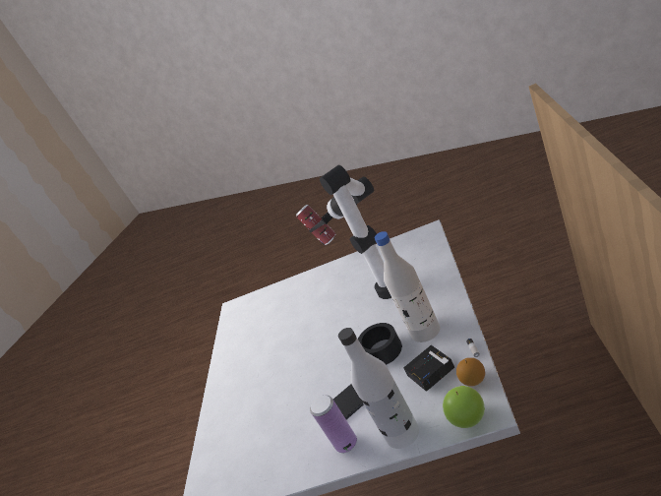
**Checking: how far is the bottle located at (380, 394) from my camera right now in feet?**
3.7 ft.

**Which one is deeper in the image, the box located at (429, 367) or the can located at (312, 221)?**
The can.

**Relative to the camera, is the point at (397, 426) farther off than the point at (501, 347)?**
No.

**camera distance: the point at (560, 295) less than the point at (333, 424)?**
No.

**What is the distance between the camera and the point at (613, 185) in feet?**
3.9 ft.

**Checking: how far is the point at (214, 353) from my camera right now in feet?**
5.7 ft.

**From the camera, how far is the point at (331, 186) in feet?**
4.6 ft.

